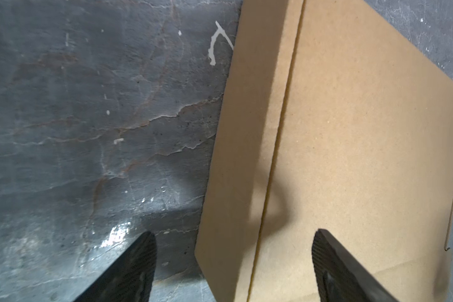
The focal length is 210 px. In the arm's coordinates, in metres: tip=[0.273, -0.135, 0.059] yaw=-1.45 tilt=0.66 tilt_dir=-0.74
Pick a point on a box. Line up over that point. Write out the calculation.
Box: at (345, 118)
Spot straight below the gripper: (235, 245)
Gap right in the image ~ 0.065 m
Gap up in the image ~ 0.054 m
Image right, in the arm's axes = (cos(yaw), sin(yaw)) = (cos(-1.45), sin(-1.45)) = (0.121, -0.993)
Image up, in the arm's axes = (-sin(yaw), cos(yaw)) = (0.993, 0.121)
Move = gap right * image right + gap up * image up = 0.065 * (0.121, -0.993) + 0.054 * (0.993, 0.121) = (0.061, -0.058) m
New position = tip + move = (0.273, -0.135) + (0.061, -0.058) = (0.334, -0.193) m
Length of the move = sqrt(0.061**2 + (-0.058)**2) = 0.084 m
Lined up before moving (within 0.02 m)? 0.084 >= 0.02, so no
